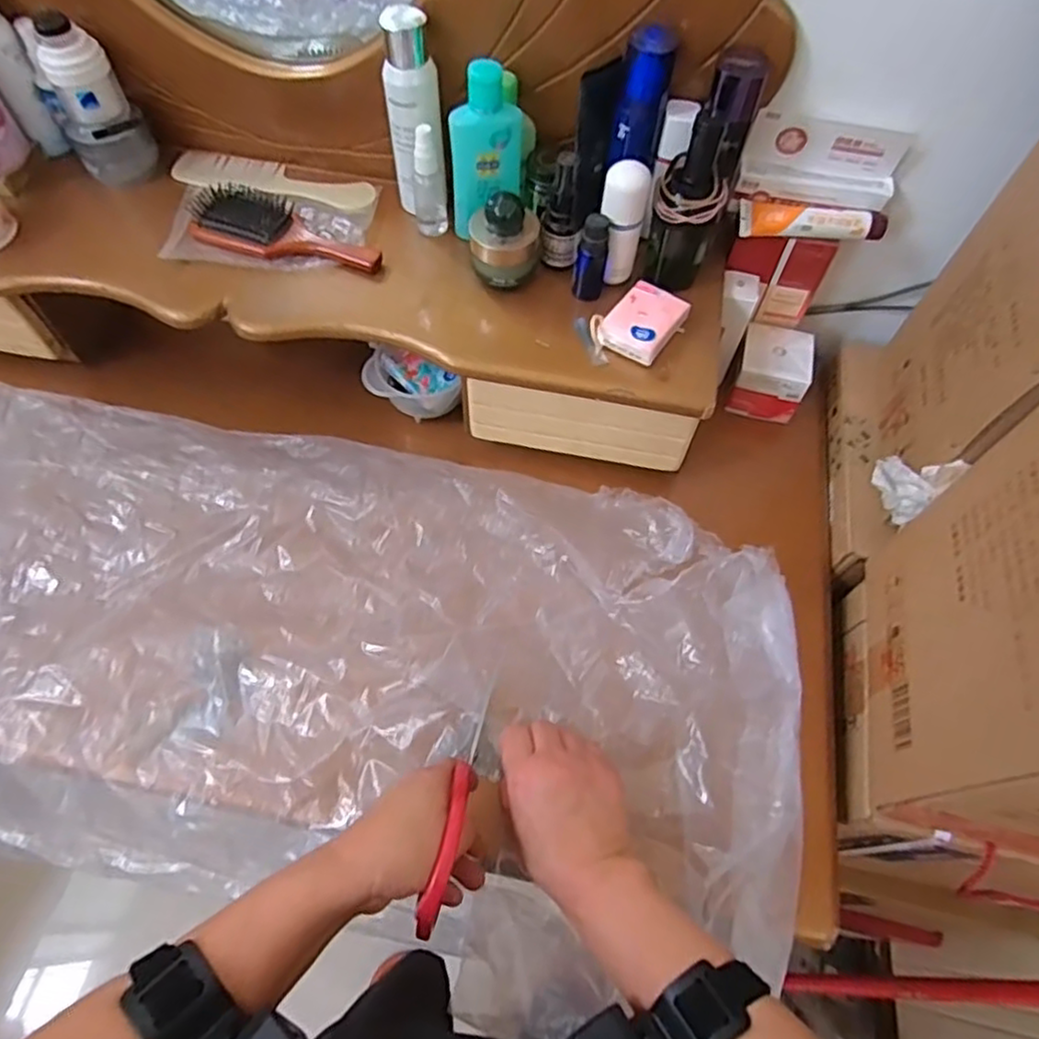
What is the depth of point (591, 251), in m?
0.585
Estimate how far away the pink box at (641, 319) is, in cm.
59.4
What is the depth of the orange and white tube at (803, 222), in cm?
61.4
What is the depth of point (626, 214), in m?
0.571
